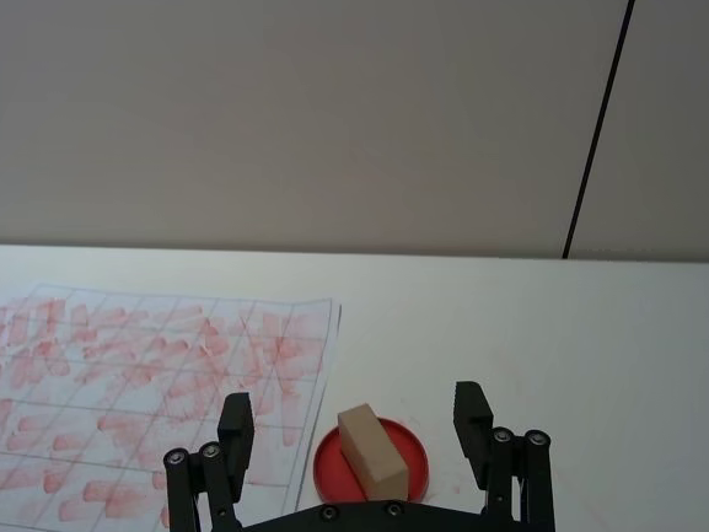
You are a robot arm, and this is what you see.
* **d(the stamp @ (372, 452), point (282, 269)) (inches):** 8
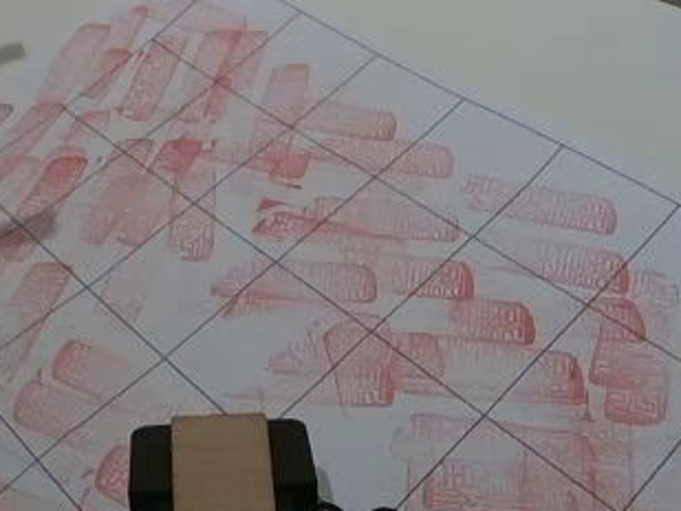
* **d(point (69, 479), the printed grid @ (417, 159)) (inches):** 5
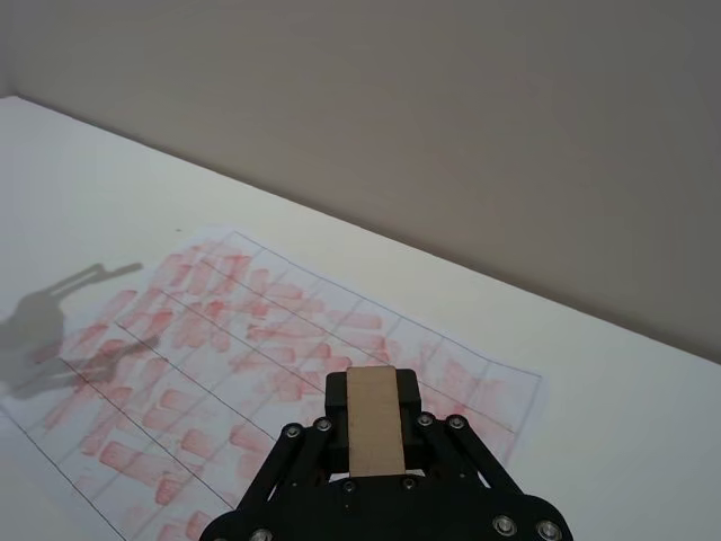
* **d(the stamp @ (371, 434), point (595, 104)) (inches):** 8
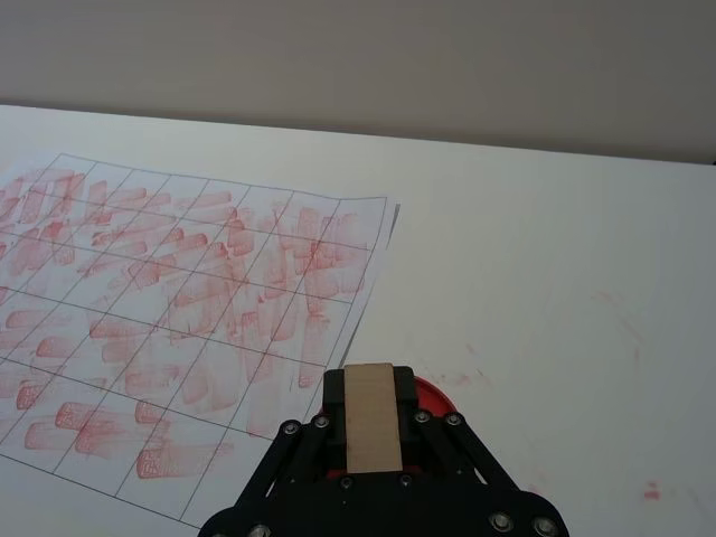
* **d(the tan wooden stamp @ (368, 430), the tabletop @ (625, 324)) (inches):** 6
